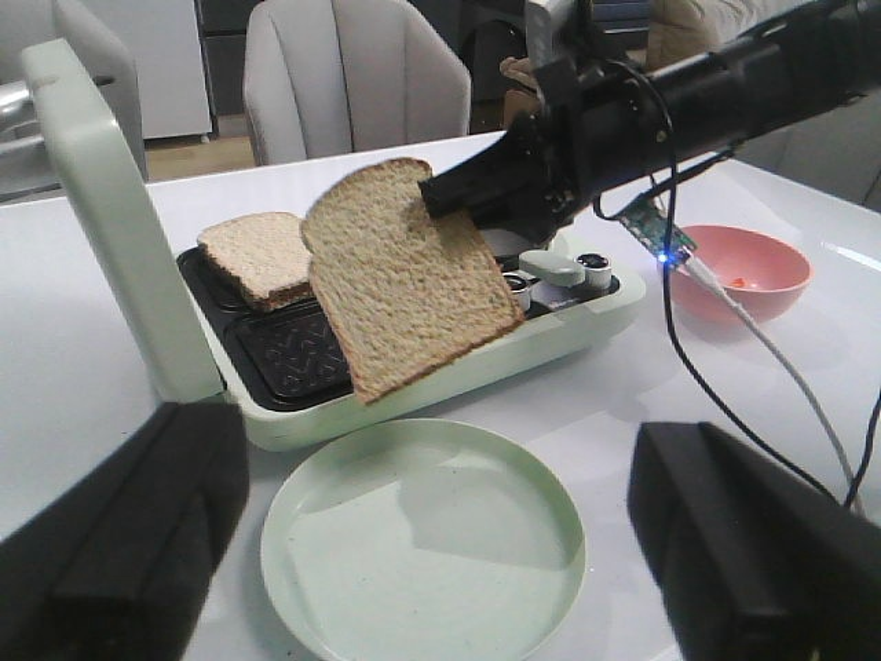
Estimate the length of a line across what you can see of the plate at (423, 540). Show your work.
Actual size ≈ 18.2 cm
Opposite edges: (262, 539), (584, 539)
Apparent size = 584 - 262 = 322 px
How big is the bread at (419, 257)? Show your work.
Actual size ≈ 9.6 cm
Opposite edges: (324, 308), (475, 228)
Apparent size = √((475 - 324)² + (308 - 228)²) = 171 px
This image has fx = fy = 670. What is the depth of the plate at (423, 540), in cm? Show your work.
Distance from the camera = focal length × actual size / apparent size = 670 × 18.2 / 322 = 37.9 cm
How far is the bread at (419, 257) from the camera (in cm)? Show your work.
Distance from the camera = focal length × actual size / apparent size = 670 × 9.6 / 171 = 37.6 cm
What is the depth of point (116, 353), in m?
0.55
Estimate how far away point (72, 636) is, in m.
0.07
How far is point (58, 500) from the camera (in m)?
0.08
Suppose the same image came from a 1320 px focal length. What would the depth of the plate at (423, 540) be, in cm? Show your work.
Distance from the camera = focal length × actual size / apparent size = 1320 × 18.2 / 322 = 74.6 cm
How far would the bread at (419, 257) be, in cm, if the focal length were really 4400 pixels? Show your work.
Distance from the camera = focal length × actual size / apparent size = 4400 × 9.6 / 171 = 247.0 cm
